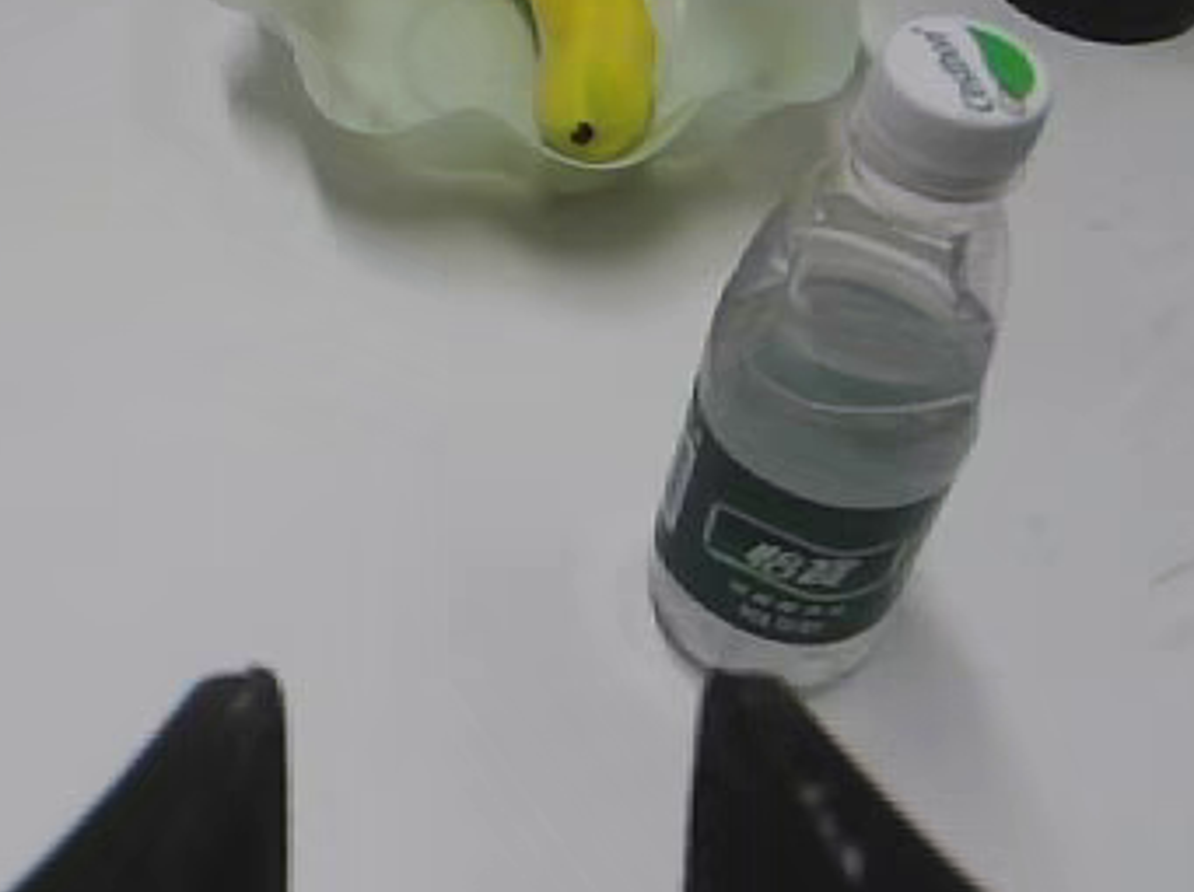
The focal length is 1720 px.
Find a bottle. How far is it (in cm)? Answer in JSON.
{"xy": [849, 348], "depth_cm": 32.7}
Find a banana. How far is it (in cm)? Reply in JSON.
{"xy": [593, 22], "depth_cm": 51.0}
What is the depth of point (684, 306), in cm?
49.6
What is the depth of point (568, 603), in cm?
42.3
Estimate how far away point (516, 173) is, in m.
0.503
